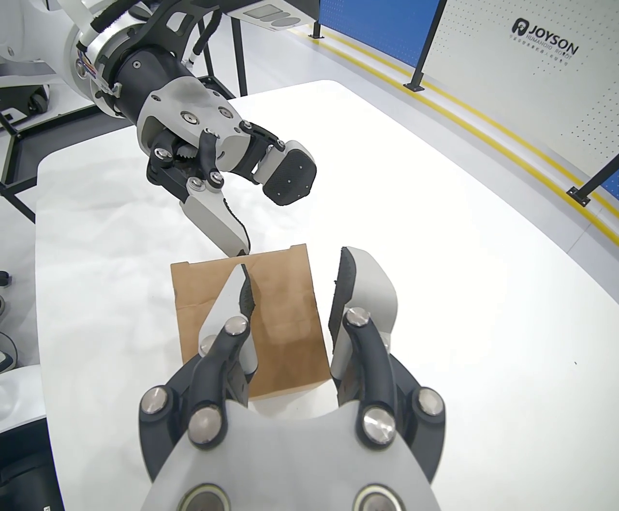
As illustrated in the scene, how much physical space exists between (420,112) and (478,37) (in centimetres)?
55.0

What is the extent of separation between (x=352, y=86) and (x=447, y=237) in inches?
81.01

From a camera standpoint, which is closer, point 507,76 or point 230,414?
point 230,414

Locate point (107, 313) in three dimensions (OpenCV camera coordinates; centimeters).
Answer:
(-19.2, 5.3, 23.3)

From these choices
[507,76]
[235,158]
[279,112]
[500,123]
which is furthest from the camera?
[500,123]

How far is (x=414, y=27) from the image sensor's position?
5.141 ft

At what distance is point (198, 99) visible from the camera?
0.528 ft

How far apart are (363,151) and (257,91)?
5.824ft

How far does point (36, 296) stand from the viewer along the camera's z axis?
237mm

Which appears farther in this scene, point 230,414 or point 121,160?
point 121,160

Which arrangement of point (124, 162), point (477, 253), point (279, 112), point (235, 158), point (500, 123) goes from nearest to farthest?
point (235, 158), point (477, 253), point (124, 162), point (279, 112), point (500, 123)

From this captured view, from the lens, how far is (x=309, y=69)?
194.1 centimetres

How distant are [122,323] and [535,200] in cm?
191.4

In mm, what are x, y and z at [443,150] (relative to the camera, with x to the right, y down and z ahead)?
(934, -705, 1441)

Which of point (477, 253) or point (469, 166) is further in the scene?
point (469, 166)

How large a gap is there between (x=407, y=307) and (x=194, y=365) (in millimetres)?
227

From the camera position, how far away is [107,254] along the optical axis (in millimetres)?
266

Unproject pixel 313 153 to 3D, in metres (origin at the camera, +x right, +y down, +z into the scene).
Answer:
(0.023, -0.171, 0.371)

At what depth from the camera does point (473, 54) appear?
1.380 m

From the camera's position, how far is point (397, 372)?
7.9 cm

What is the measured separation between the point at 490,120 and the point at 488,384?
6.984 feet

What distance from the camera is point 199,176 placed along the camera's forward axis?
147mm

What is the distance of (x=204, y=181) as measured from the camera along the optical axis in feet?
0.470
